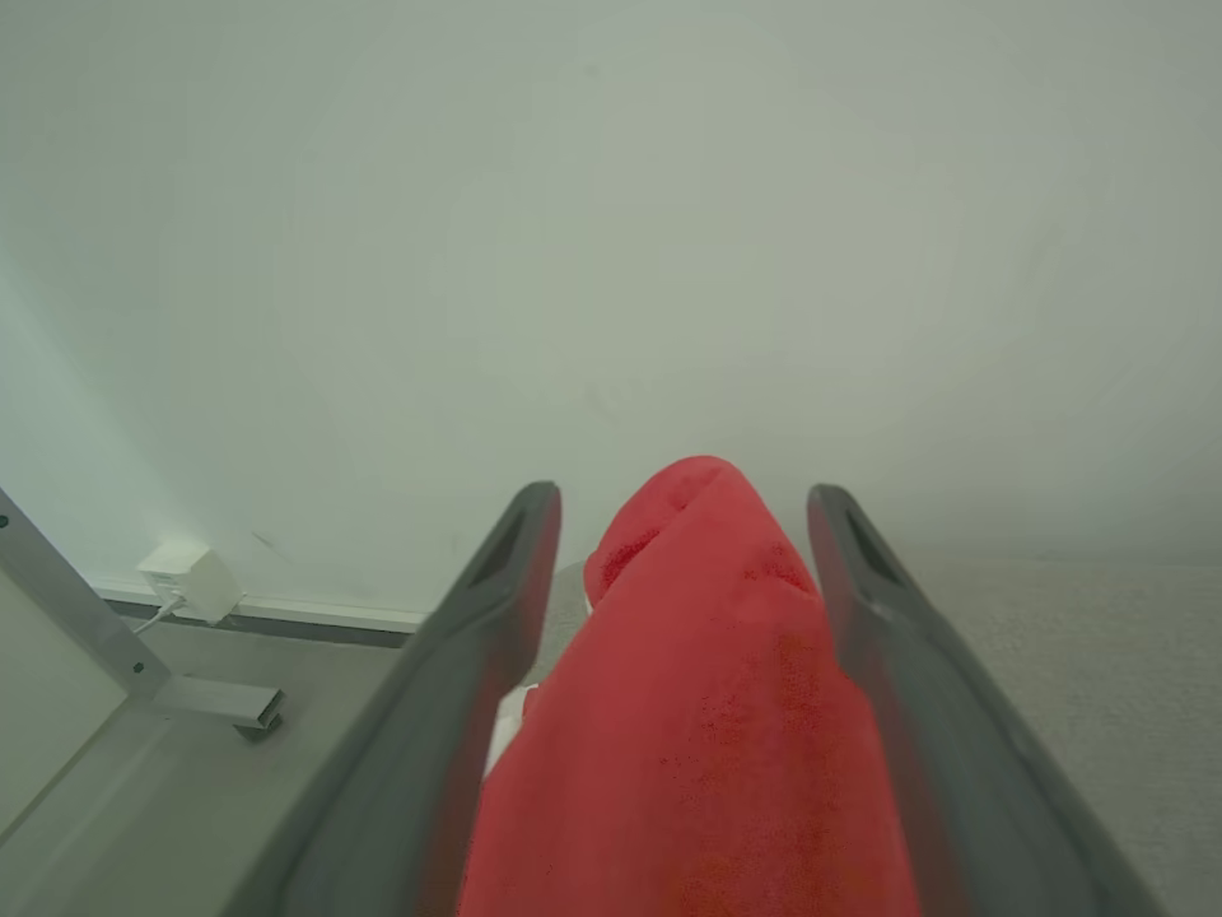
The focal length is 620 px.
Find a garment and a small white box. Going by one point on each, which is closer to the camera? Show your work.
Garment: at (685, 797), depth ≈ 12.8 cm
Small white box: at (186, 575), depth ≈ 72.6 cm
Comparison: 12.8 < 72.6
Answer: garment
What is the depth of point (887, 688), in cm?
7.6
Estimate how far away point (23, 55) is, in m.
0.443
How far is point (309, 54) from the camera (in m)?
0.408
